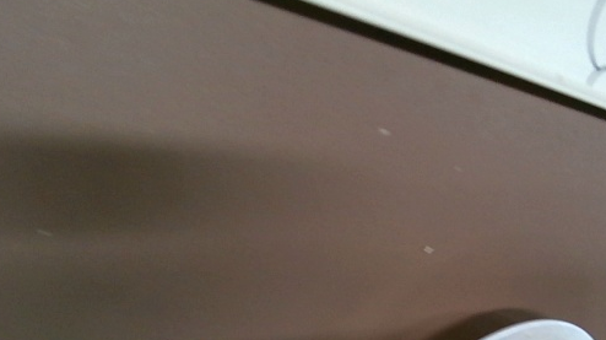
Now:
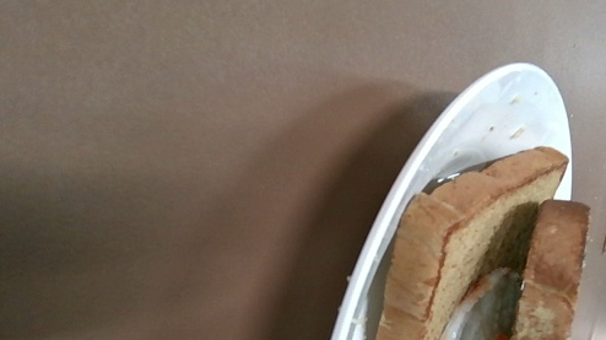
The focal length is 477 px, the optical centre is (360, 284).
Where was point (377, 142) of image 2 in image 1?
out of view
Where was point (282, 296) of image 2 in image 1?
out of view
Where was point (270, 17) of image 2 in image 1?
[372, 305]
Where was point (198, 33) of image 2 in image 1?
[336, 320]
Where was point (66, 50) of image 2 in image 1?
[285, 337]
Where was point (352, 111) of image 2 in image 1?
[417, 332]
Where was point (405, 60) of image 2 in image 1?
[460, 302]
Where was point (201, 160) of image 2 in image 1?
out of view
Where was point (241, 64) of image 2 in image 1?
[354, 326]
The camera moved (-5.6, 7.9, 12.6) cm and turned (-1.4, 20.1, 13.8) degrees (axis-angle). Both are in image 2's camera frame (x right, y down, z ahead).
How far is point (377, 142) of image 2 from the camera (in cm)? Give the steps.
In image 1: out of view, so can't triangulate
Depth by eye ≈ 16.3 cm
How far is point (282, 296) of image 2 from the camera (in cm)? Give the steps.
In image 1: out of view, so can't triangulate
Depth by eye ≈ 14.4 cm
